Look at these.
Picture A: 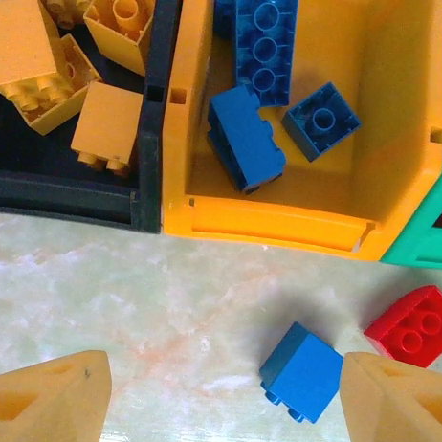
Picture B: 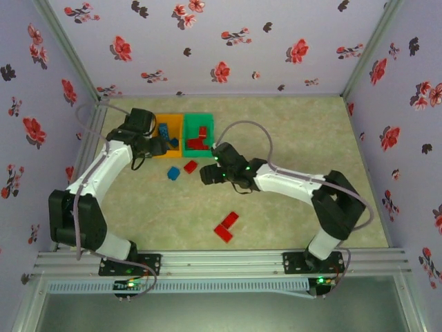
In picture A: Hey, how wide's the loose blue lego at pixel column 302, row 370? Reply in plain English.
Roughly 4.1 cm.
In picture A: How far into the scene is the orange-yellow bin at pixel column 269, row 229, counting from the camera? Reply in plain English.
It's 19.7 cm away.
